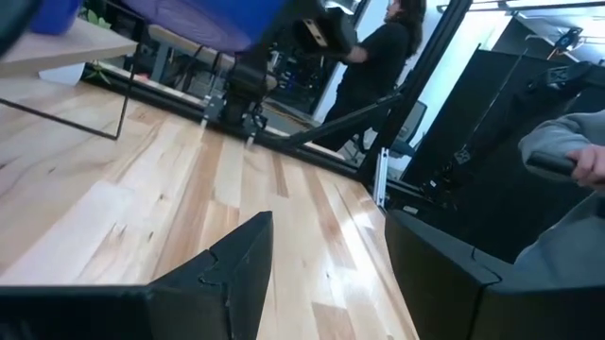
**Question:** If you stretched a string from pixel (478, 79) straight to pixel (46, 123), how long would it be in mm? Just the number.
**Answer:** 3087

**Question:** Can you tell me which is farther away, pixel (129, 106) or pixel (46, 123)?
**Answer:** pixel (129, 106)

**Question:** From the camera, how far is pixel (229, 42) in mm? Just the number.
**Answer:** 229

**Question:** the camera and pixel (176, 155) more than 1000mm apart?
**Answer:** no

